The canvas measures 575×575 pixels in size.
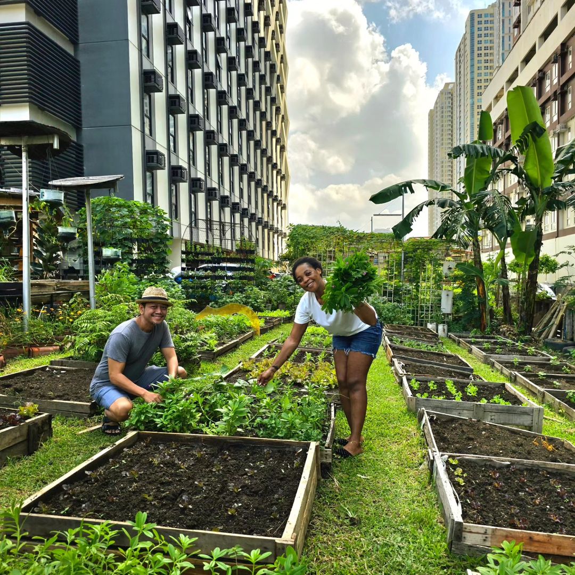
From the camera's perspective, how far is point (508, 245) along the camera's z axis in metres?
35.1

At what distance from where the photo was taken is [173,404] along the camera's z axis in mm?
3633

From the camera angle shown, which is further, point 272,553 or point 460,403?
point 460,403

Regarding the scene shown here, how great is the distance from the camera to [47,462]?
3678mm

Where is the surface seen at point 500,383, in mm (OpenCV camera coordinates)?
(2712, 1215, 5695)

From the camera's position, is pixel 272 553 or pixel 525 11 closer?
pixel 272 553

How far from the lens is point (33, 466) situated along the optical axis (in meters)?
3.61

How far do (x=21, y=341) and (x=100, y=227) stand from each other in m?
4.40

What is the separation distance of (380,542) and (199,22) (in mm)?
29074

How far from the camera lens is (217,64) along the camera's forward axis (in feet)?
95.4

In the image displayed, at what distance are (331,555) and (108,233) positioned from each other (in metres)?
10.1

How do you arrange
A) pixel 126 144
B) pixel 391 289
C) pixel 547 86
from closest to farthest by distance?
pixel 391 289 < pixel 126 144 < pixel 547 86

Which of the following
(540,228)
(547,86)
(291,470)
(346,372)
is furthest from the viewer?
(547,86)

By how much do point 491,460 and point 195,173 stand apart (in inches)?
905

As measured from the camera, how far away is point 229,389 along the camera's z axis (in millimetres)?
4027

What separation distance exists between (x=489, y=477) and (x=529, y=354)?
627 centimetres

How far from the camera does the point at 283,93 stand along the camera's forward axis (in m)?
59.3

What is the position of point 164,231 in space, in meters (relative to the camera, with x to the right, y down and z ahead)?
(-3.27, -1.49, 11.91)

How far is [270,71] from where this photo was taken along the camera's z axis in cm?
4834

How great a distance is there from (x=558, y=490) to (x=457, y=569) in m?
1.08

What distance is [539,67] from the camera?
27.9m

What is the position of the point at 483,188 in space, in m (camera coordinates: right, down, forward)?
(4.89, -2.48, 11.16)

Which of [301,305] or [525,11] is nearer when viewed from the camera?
[301,305]
